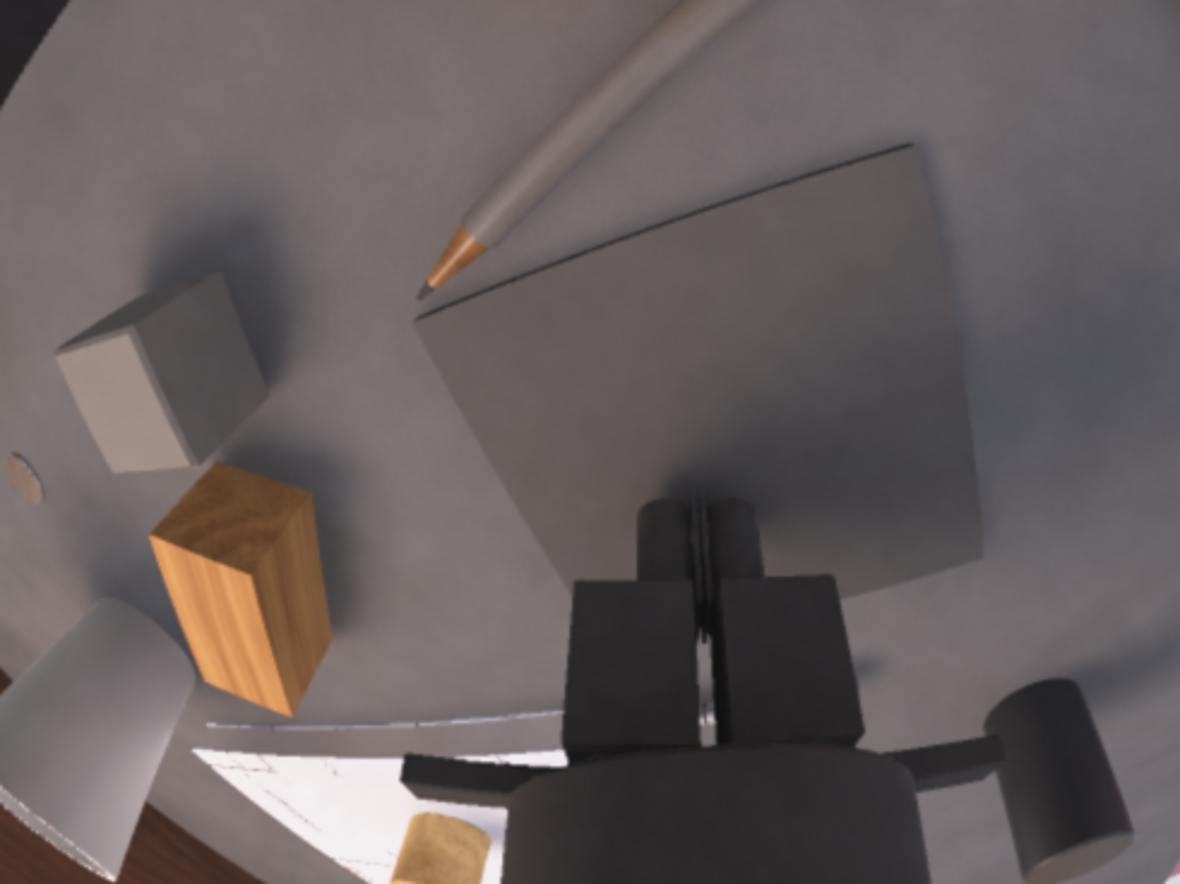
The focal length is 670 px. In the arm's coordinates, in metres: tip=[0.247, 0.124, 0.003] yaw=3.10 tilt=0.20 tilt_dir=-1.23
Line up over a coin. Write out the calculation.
Coin: pixel (25, 479)
Going straight down, the gripper lands at: (696, 509)
Offset right in the picture ≈ -0.249 m
Offset up in the picture ≈ -0.017 m (measured in the arm's xy plane; from this camera angle, the point appears above the landing spot)
Picture right, in the arm's axes = (cos(yaw), sin(yaw)) = (cos(3.10), sin(3.10)) = (-0.999, 0.042)
Picture up, in the arm's axes = (-sin(yaw), cos(yaw)) = (-0.042, -0.999)
Move = offset right · picture right + offset up · picture up = -0.249 · (-0.999, 0.042) + (-0.017) · (-0.042, -0.999) = (0.249, 0.007) m
New position = tip + move = (0.247, 0.124) + (0.249, 0.007) = (0.496, 0.131) m
Distance to move = √(0.249² + 0.007²) = 0.249 m
Lined up to begin with (within 0.02 m)? 0.249 ≥ 0.02, so no
